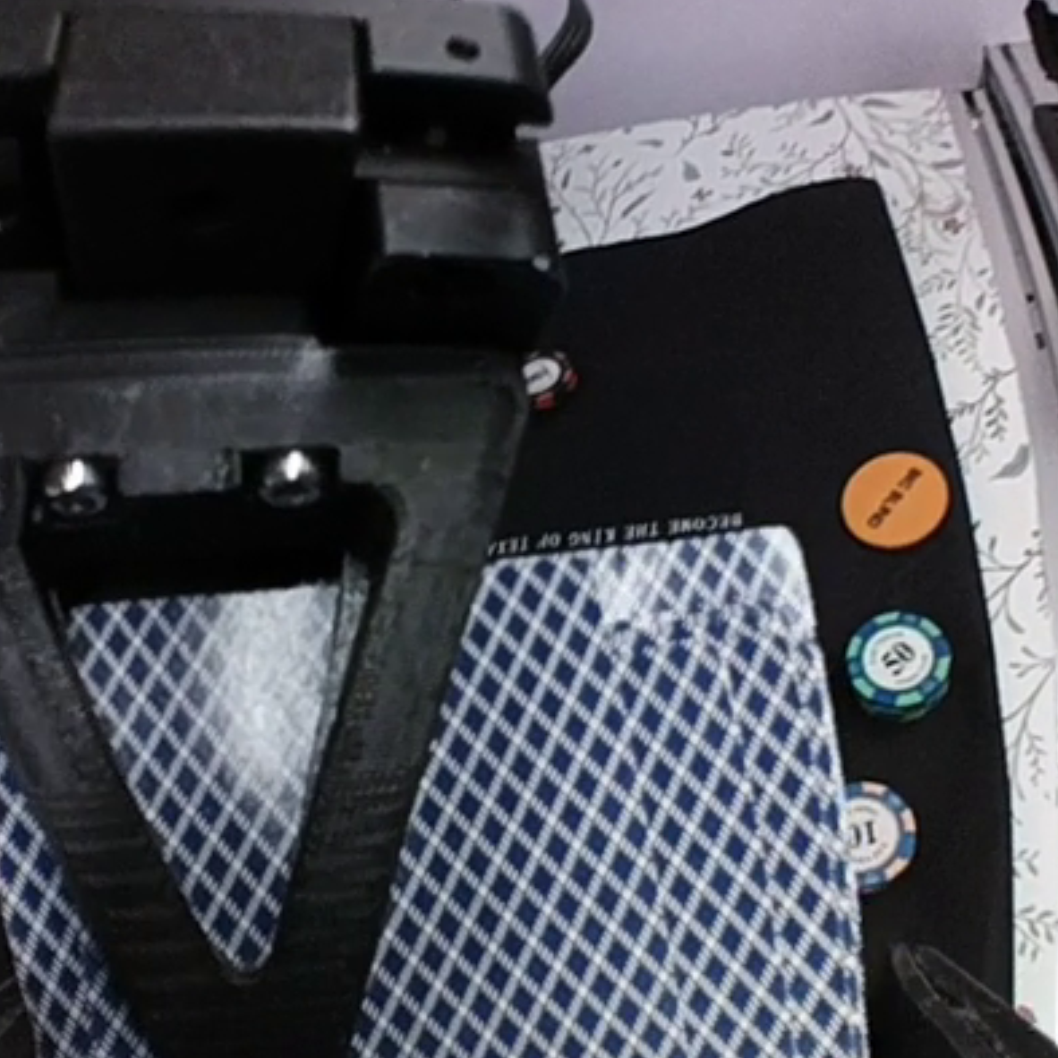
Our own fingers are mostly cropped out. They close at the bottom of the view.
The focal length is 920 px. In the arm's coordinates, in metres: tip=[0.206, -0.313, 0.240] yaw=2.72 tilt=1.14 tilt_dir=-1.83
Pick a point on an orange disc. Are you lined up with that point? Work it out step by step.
Orange disc: pixel (900, 495)
Spot straight below the gripper: (491, 1012)
Gap right in the image ≈ 0.109 m
Gap up in the image ≈ 0.233 m
Image right, in the arm's axes = (cos(yaw), sin(yaw)) = (cos(2.72), sin(2.72)) = (-0.912, 0.409)
Image up, in the arm's axes = (-sin(yaw), cos(yaw)) = (-0.409, -0.912)
Move = gap right × image right + gap up × image up = 0.109 × (-0.912, 0.409) + 0.233 × (-0.409, -0.912) = (-0.195, -0.168) m
New position = tip + move = (0.206, -0.313) + (-0.195, -0.168) = (0.011, -0.481) m
Distance to move = √((-0.195)² + (-0.168)²) = 0.257 m
Lined up (within 0.02 m)? 0.257 ≥ 0.02, so no
